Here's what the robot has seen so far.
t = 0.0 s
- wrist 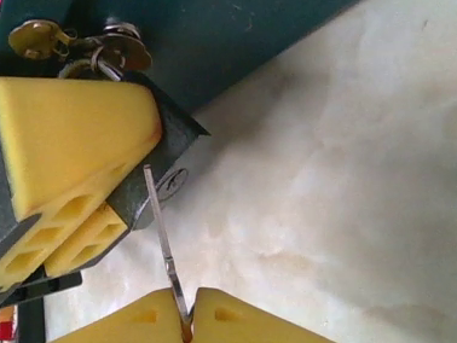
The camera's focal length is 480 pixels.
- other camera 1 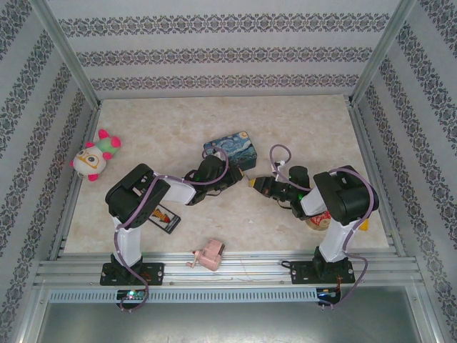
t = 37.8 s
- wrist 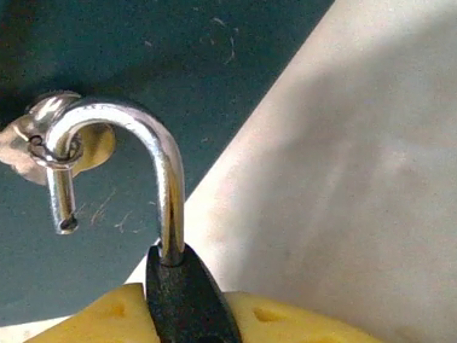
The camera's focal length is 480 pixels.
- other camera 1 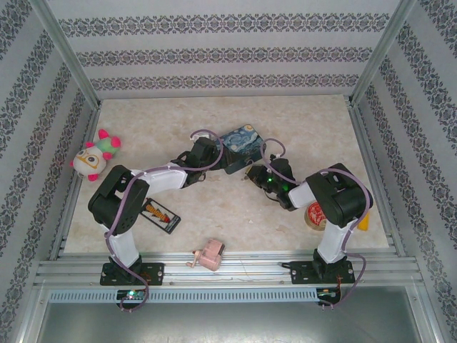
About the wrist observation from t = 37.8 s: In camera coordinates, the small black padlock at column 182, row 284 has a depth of 84 millimeters.
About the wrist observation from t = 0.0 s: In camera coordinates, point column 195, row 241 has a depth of 175 millimeters.
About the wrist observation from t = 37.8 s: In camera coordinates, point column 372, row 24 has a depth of 87 millimeters.
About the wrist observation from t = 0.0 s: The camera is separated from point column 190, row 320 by 80 millimeters.
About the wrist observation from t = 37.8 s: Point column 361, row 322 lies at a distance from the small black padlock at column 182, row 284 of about 32 millimeters.
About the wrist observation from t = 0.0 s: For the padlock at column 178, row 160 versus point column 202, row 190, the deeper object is point column 202, row 190.
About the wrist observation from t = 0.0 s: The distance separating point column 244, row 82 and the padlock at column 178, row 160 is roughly 55 millimeters.
